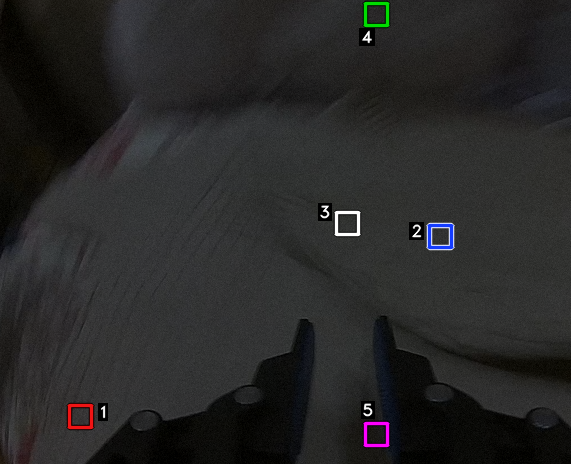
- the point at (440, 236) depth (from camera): 17.8 cm
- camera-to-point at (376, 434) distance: 12.4 cm
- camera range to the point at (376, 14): 19.9 cm
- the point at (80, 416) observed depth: 18.5 cm
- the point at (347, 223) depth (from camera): 21.0 cm
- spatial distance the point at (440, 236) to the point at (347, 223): 5.8 cm
